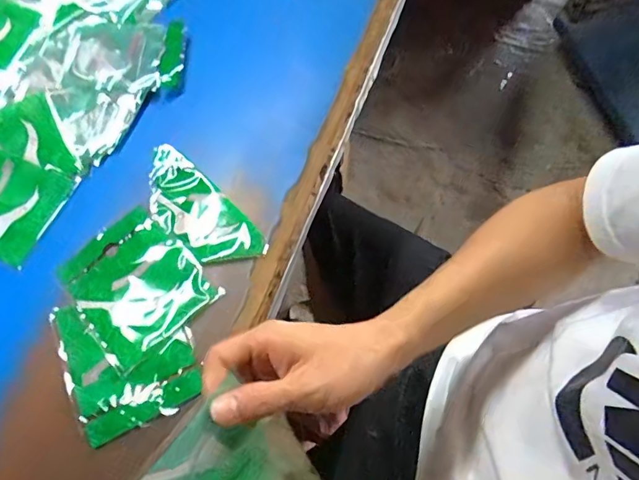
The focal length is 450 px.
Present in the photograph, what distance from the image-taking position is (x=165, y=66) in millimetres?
521

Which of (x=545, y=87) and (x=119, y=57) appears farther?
(x=545, y=87)

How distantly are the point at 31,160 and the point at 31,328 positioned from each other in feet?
0.576

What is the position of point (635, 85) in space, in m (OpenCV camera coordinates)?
(1.030, -0.501, 1.473)

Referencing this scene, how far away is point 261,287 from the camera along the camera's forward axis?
424 mm

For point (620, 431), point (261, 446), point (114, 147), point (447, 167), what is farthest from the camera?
point (447, 167)

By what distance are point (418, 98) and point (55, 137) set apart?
1.292 meters

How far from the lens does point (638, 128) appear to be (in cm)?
156.2

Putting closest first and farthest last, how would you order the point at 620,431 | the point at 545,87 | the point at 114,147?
1. the point at 620,431
2. the point at 114,147
3. the point at 545,87

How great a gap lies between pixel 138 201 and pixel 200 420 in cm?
25.3

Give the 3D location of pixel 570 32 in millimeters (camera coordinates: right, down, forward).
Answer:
(791, -652, 1424)

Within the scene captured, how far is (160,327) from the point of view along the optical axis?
1.334 feet

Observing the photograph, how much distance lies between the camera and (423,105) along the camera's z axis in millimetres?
1580

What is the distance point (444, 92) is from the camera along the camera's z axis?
1.511 metres

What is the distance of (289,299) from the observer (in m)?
1.150

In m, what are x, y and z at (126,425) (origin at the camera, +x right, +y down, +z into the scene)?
(-0.161, 0.155, 0.378)

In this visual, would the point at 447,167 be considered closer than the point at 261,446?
No

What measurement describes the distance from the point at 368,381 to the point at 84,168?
1.223ft

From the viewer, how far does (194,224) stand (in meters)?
0.444

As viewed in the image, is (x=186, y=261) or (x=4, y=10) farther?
(x=4, y=10)

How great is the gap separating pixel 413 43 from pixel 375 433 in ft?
4.289

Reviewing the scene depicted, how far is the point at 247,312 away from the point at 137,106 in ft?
0.893

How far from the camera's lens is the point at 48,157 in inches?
18.82
